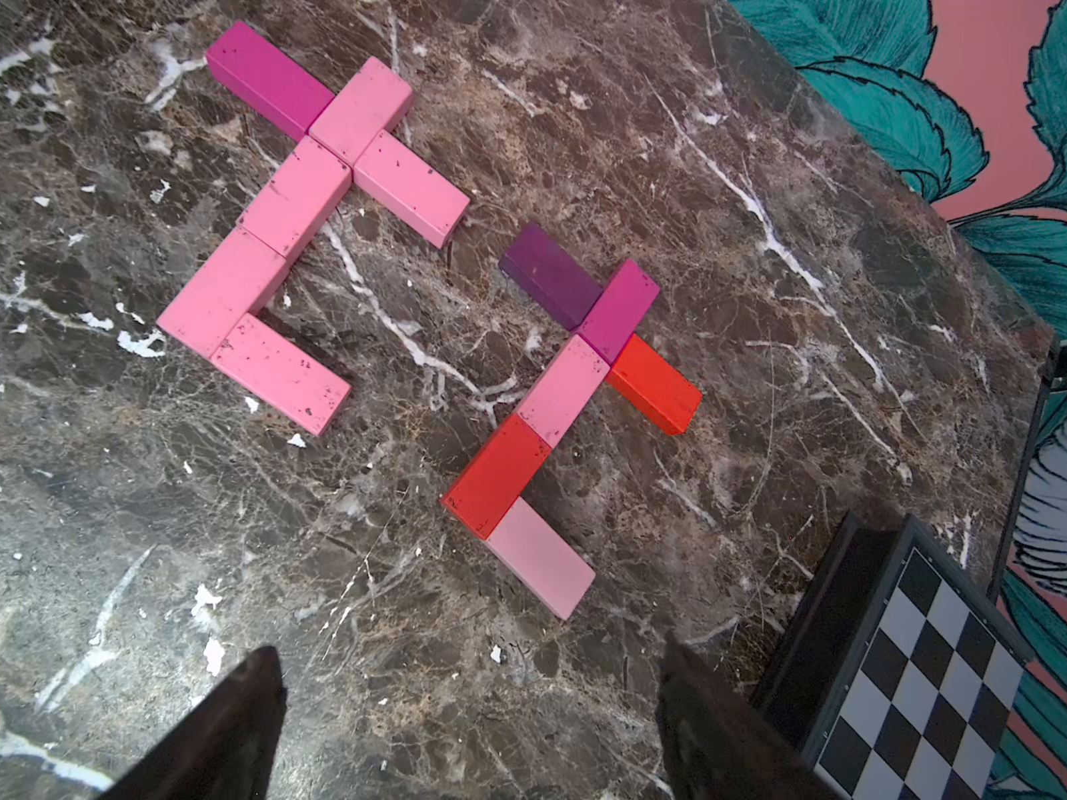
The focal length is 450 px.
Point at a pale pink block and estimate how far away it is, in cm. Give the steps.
Position in the image: (391, 173)
Edges: (364, 152), (455, 223)
Span in the image = sqrt((455 - 364)^2 + (223 - 152)^2) = 115 px
True span ≈ 6.1 cm
Distance from the camera = focal length * true span / span in the image = 450 * 6.1 / 115 = 23.9 cm
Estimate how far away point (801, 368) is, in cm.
32.7
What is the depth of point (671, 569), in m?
0.278
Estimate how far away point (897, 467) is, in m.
0.337
